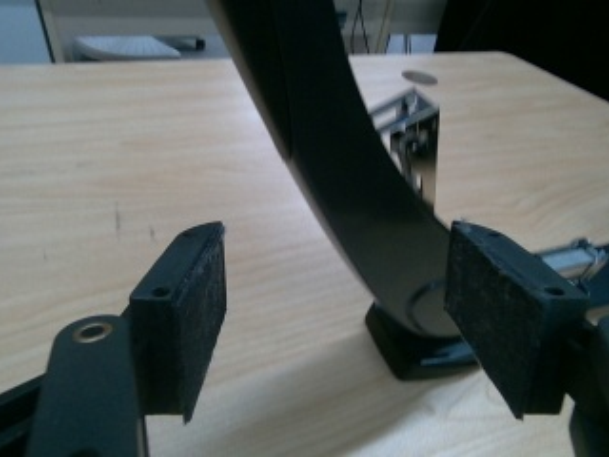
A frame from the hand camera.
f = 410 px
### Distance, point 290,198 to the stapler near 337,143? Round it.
Approximately 21 cm.

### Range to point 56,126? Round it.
Depth: 35 cm.

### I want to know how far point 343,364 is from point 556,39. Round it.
Straight line: 149 cm.

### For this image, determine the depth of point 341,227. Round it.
Point 341,227 sits about 13 cm away.

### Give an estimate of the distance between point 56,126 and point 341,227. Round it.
Around 33 cm.

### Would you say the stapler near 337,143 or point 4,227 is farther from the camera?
Point 4,227 is further.

